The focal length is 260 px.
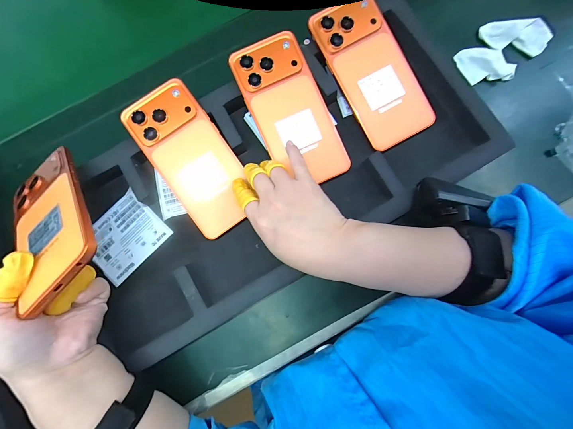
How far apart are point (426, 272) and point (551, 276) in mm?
73

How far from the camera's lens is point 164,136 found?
274 millimetres

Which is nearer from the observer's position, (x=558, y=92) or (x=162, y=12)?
(x=558, y=92)

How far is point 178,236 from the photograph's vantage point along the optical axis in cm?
28.8

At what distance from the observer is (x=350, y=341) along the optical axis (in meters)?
0.231

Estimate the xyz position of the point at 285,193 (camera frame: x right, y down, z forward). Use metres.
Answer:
(-0.001, -0.018, 0.219)

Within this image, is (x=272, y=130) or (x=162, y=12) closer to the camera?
(x=272, y=130)

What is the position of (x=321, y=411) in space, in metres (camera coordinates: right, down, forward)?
(0.027, 0.151, 0.200)

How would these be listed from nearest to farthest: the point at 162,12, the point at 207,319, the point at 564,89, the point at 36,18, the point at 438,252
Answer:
the point at 438,252 < the point at 207,319 < the point at 564,89 < the point at 36,18 < the point at 162,12

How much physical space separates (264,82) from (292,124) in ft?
0.174

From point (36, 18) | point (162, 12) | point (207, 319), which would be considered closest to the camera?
point (207, 319)

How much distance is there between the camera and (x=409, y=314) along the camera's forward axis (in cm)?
20.7

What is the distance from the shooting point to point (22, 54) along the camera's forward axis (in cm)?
55.4

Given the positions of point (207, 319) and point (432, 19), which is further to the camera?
point (432, 19)

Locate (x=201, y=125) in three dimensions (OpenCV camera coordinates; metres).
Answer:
(-0.091, -0.095, 0.277)

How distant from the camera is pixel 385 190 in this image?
0.267 metres

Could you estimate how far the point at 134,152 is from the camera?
28.4 cm

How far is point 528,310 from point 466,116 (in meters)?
0.197

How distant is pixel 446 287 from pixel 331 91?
0.716ft

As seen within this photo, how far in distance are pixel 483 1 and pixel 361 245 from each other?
352 mm

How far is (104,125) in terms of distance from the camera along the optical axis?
0.332 meters

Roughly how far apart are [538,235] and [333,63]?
23.6 cm

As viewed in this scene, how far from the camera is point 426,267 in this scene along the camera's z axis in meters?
0.203
